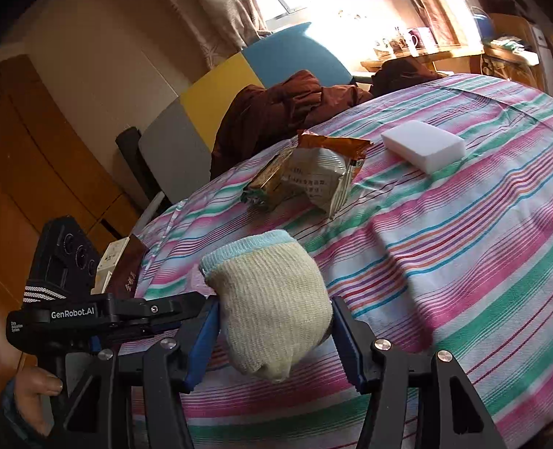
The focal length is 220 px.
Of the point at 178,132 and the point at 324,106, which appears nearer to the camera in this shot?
the point at 324,106

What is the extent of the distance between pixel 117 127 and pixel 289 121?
1.386 metres

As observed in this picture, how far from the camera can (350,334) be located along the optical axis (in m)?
0.083

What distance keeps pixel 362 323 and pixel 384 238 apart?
79 millimetres

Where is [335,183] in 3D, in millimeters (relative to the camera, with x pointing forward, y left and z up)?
(195, -53, 38)

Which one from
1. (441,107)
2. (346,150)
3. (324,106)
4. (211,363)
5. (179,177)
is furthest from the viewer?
(179,177)

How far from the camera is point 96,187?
1169 mm

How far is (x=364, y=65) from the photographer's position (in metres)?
0.939

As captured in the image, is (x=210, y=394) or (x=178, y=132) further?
(x=178, y=132)

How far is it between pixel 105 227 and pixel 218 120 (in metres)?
0.990

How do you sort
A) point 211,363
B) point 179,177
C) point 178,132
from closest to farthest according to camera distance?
point 211,363
point 178,132
point 179,177

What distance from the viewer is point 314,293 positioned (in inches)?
4.00

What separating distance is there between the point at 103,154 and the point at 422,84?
1.827 meters

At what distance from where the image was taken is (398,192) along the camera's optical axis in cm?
18.1

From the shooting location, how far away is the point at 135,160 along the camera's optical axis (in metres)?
1.126

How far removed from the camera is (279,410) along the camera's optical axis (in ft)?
0.313

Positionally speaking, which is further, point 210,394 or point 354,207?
point 354,207

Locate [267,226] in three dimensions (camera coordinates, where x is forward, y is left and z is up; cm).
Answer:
(25.5, 1.1, -0.3)

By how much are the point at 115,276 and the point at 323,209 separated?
0.329 metres

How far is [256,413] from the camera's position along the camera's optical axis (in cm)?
9.9

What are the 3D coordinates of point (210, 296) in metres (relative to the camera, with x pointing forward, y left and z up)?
(0.110, 0.035, -0.038)

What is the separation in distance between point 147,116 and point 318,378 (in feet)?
5.046

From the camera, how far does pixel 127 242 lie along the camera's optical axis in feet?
1.214
